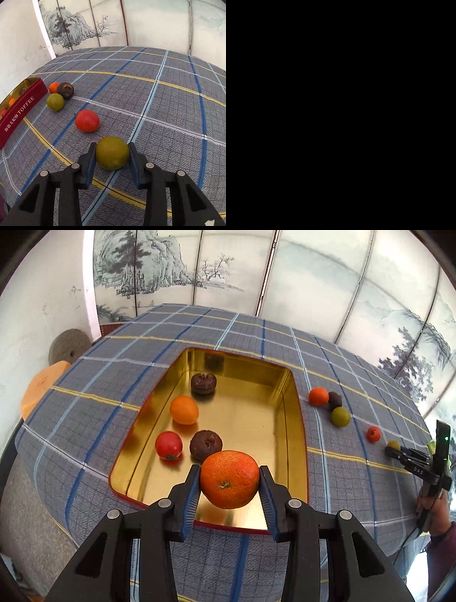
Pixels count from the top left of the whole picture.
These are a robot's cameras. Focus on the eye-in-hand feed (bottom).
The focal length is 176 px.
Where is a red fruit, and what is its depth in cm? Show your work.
Position in the image: (169, 445)
Opposite edges: (154, 446), (183, 446)
Size in pixels = 183 - 154 = 29 px
True size ~ 3.0 cm
Distance = focal length * true size / size in pixels = 176 * 3.0 / 29 = 18.2 cm
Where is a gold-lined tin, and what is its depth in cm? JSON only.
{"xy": [299, 447], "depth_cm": 18.3}
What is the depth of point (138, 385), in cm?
25.6
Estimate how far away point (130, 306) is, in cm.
100.3
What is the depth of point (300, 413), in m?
0.199
